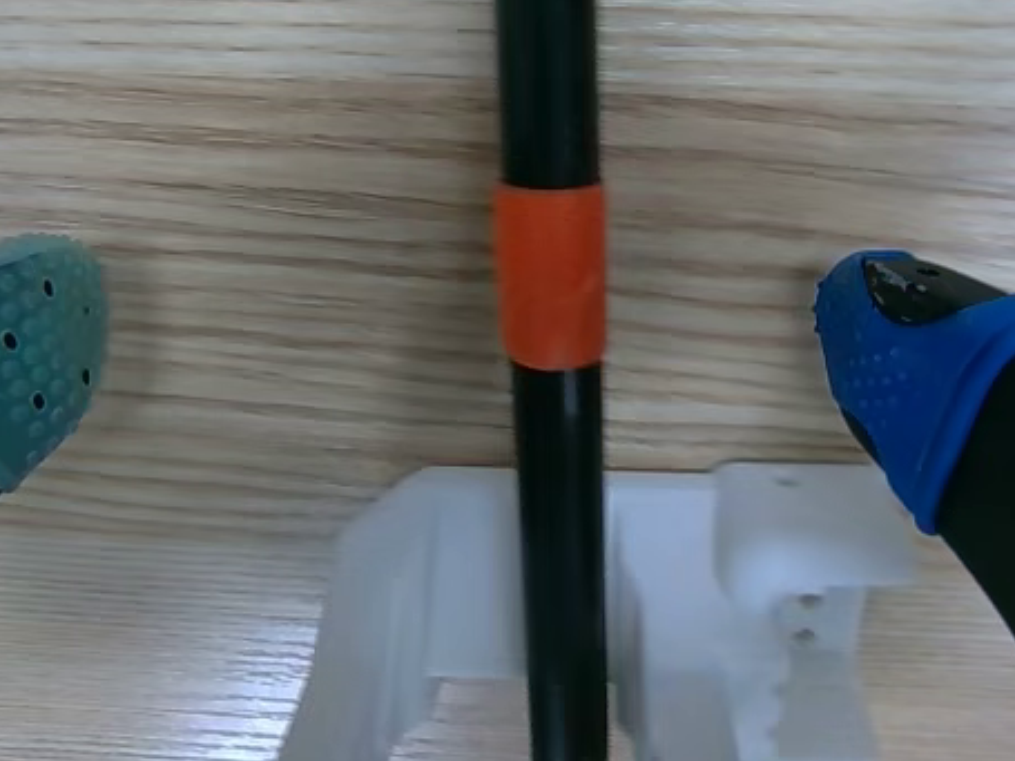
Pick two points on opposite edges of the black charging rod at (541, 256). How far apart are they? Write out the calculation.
Physical size: about 1.2 cm
Endpoints: (496, 257), (606, 255)
Apparent size = sqrt((606 - 496)^2 + (257 - 255)^2) = 110 px
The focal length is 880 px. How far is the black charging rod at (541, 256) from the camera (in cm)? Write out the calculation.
Depth = focal length * physical size / apparent size = 880 * 1.2 / 110 = 9.6 cm
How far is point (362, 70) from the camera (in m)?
0.120
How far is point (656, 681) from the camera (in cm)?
11.5
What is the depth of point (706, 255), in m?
0.129
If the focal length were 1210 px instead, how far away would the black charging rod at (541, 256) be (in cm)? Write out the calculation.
Depth = focal length * physical size / apparent size = 1210 * 1.2 / 110 = 13.2 cm
